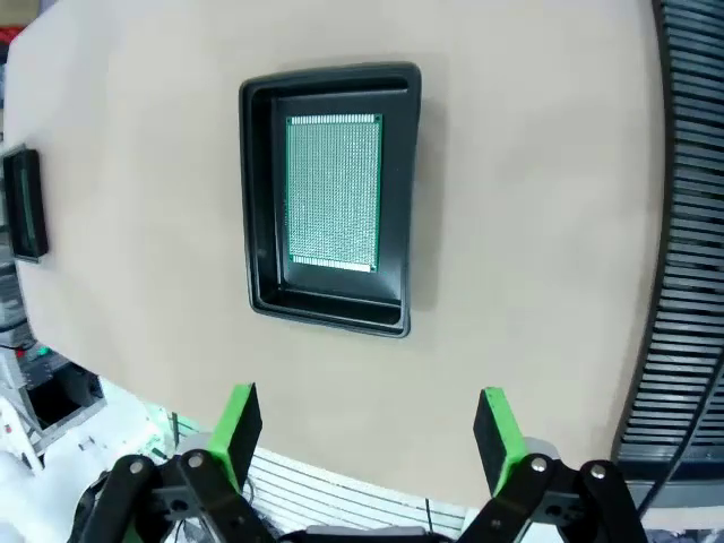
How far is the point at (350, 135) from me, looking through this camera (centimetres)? 28.7 centimetres.
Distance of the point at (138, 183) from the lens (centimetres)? 38.5 centimetres.
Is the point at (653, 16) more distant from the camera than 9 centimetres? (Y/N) Y.
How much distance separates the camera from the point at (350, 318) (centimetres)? 30.6 centimetres.
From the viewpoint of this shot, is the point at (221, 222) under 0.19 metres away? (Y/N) N.
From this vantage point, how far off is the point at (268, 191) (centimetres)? 31.6 centimetres.
